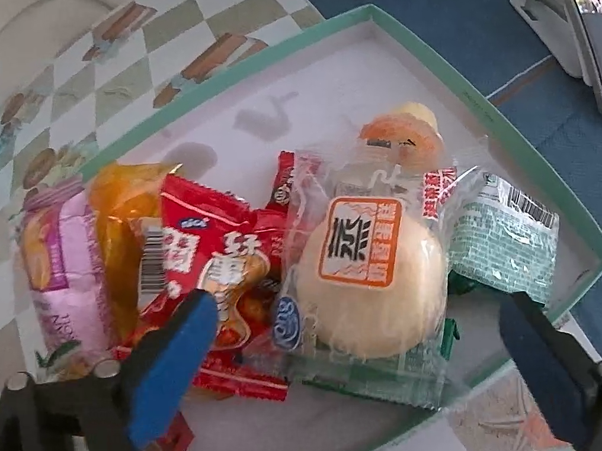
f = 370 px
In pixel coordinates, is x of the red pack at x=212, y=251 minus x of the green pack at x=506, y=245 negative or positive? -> negative
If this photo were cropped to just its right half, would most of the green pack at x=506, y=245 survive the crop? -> yes
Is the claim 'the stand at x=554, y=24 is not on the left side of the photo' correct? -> yes
